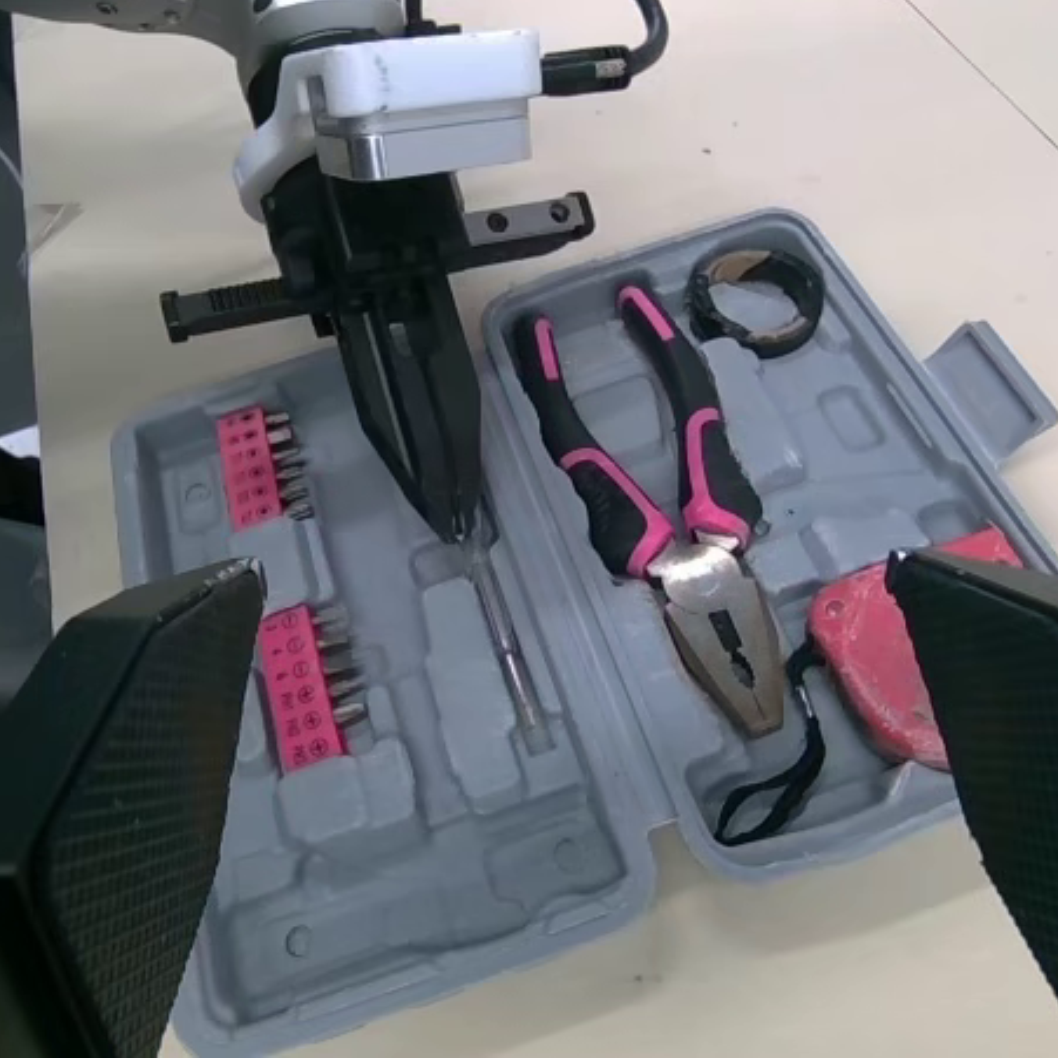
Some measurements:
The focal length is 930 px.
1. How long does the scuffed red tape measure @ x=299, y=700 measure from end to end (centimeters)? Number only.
4.4
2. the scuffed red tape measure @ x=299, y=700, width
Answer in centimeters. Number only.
1.7
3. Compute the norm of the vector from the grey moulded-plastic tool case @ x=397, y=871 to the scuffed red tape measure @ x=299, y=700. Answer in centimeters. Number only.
5.2
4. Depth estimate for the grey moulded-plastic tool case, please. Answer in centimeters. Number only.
23.3
